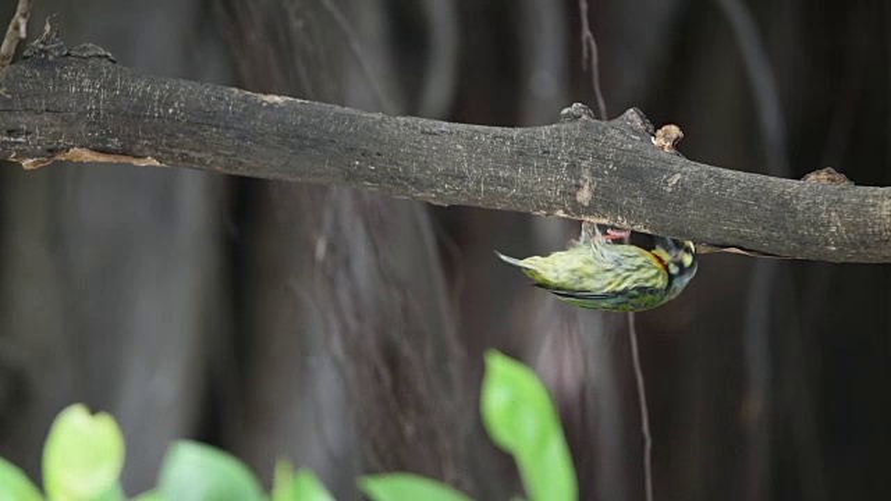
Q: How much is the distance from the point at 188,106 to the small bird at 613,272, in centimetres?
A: 32.6
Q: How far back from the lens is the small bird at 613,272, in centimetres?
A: 115.3
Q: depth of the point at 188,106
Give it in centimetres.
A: 104.9
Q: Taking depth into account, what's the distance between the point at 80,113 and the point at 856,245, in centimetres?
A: 50.4
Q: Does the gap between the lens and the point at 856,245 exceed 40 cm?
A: yep
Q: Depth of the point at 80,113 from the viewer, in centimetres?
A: 104.6
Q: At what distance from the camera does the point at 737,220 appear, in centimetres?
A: 100.9
